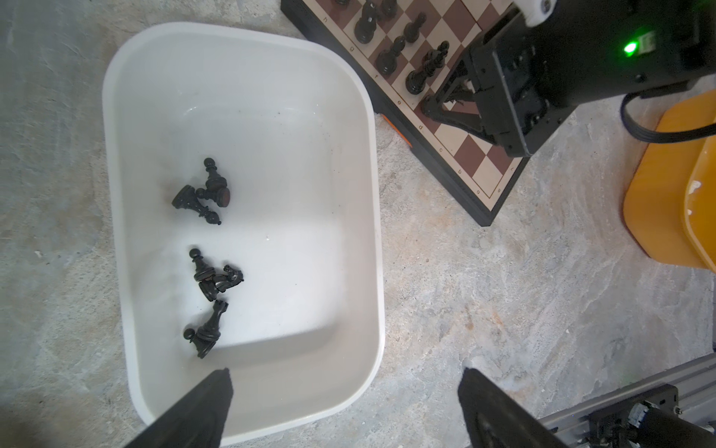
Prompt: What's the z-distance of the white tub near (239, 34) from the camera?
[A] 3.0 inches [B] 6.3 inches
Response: B

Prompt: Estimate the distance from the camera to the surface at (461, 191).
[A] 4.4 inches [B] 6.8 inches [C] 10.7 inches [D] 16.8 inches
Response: C

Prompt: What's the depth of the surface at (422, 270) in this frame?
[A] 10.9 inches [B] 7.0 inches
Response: A

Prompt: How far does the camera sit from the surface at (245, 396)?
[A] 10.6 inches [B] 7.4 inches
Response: B

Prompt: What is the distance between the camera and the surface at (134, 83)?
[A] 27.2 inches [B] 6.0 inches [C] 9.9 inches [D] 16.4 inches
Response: B

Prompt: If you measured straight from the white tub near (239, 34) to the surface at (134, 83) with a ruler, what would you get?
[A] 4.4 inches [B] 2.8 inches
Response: B

